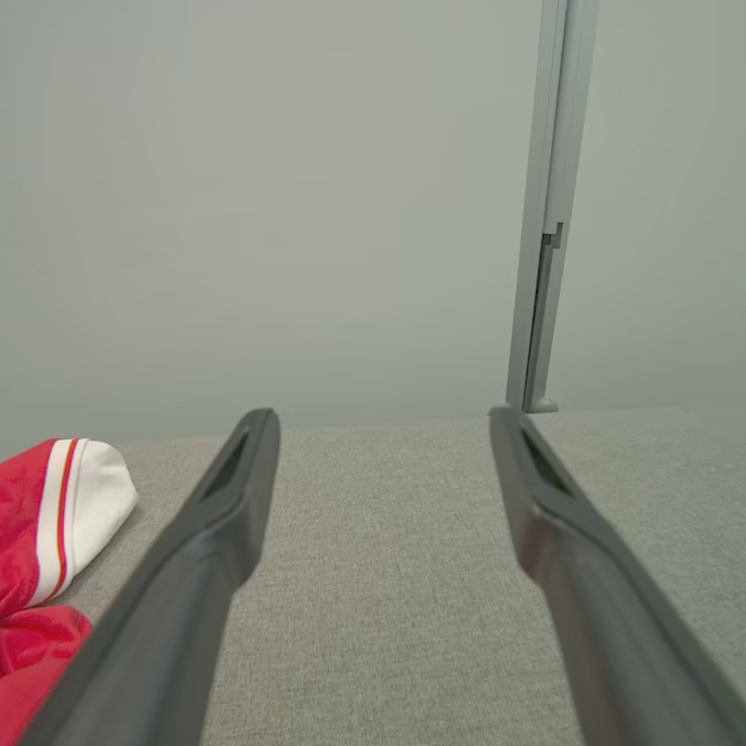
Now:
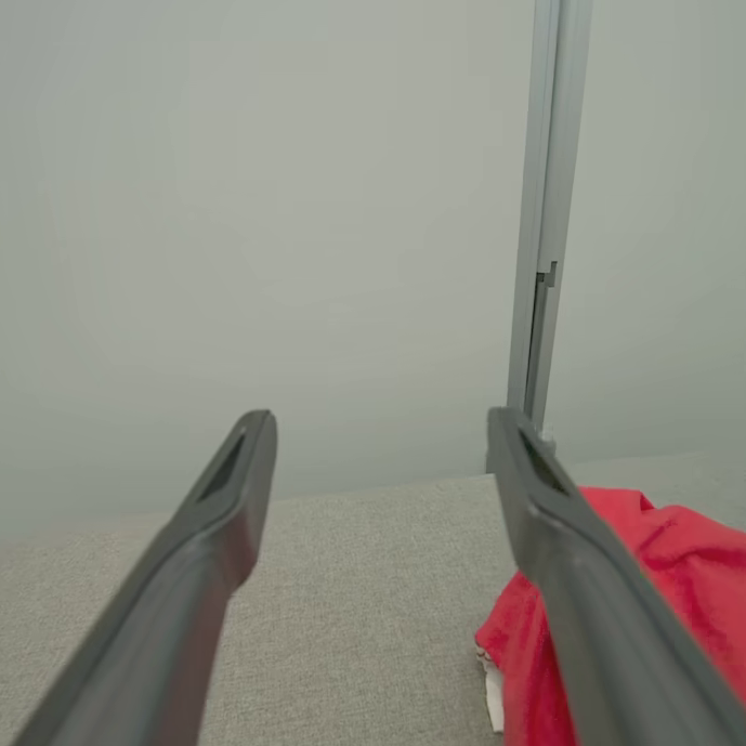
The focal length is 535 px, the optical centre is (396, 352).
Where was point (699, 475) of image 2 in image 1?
[690, 419]
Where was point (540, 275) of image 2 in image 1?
[546, 236]
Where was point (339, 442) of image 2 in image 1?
[343, 394]
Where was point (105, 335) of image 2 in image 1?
[122, 276]
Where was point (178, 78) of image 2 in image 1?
[198, 27]
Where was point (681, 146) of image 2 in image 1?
[691, 111]
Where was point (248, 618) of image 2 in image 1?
hidden
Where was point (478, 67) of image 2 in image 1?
[489, 24]
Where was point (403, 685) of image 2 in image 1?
[377, 564]
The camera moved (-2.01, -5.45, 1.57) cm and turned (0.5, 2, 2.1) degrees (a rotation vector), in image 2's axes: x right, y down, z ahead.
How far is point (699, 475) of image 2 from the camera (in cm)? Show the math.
In image 1: (690, 419)
Lens distortion: small
Without the rotation = (690, 419) rotated by (-0.5, -2, -2.1) degrees = (669, 412)
Parallax in y = 412 - 475 = -63 px
Pixels from centre = 412 - 352 = 60 px
Depth = (focal length * move down - pixels from centre * move ahead) / parallax = (535 * (-5.45) - 60 * 1.57) / (-63) = (-2915.75 - 94.2) / (-63) = -3009.95 / (-63) = 47.8 cm
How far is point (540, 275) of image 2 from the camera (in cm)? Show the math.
In image 1: (546, 236)
Lens distortion: small
Without the rotation = (546, 236) rotated by (-0.5, -2, -2.1) degrees = (522, 237)
Parallax in y = 237 - 275 = -38 px
Pixels from centre = 237 - 352 = -115 px
Depth = (focal length * move down - pixels from centre * move ahead) / parallax = (535 * (-5.45) - (-115) * 1.57) / (-38) = (-2915.75 - (-180.55)) / (-38) = -2735.2 / (-38) = 72.0 cm
